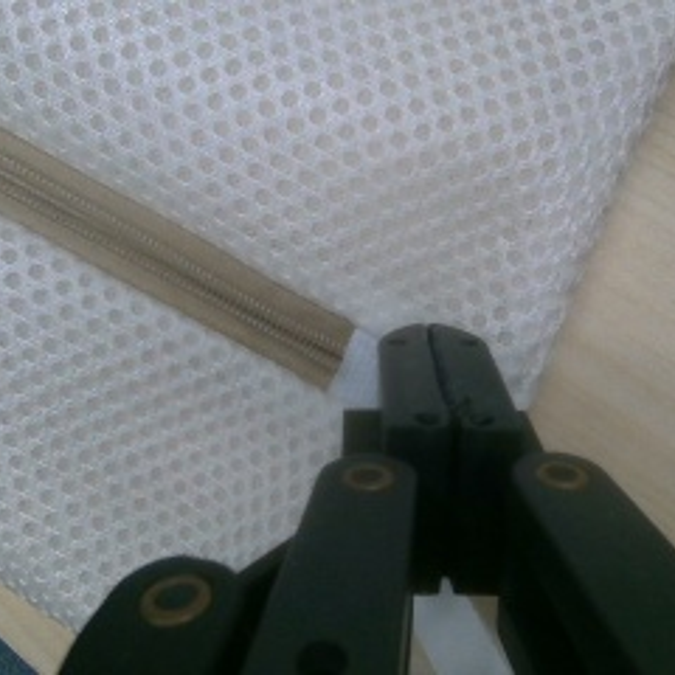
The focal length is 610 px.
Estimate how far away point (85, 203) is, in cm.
12.1
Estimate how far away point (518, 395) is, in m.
0.11
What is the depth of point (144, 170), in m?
0.12
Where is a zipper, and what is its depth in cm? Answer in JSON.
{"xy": [57, 212], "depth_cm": 12.2}
